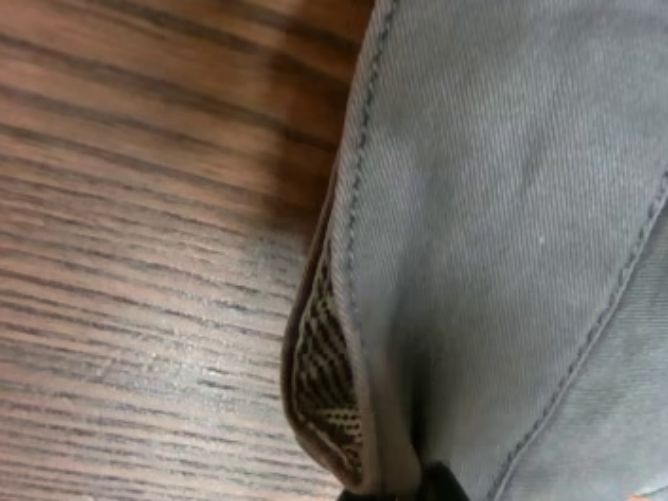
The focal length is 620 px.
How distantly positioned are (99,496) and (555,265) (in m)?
0.103

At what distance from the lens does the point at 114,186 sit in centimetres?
10.3

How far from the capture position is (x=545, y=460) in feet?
0.423

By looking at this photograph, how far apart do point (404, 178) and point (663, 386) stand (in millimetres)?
76

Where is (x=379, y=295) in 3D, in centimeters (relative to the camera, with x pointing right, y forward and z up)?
(0.8, 10.1, -0.8)

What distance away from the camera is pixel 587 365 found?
0.118 metres

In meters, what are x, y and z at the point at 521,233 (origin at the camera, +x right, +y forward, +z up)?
(0.032, 0.103, 0.003)

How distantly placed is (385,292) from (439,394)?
0.087 feet

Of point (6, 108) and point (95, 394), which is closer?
point (6, 108)

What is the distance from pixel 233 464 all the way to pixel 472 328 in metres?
0.057

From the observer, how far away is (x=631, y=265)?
11.0 centimetres

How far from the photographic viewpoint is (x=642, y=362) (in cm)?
11.9

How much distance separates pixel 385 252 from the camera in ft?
0.327

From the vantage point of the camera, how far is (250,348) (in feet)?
0.381

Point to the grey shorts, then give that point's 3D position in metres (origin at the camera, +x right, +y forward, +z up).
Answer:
(615, 214), at (0.050, 0.104, 0.006)

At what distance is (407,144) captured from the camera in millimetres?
94

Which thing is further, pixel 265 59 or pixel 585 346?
pixel 585 346
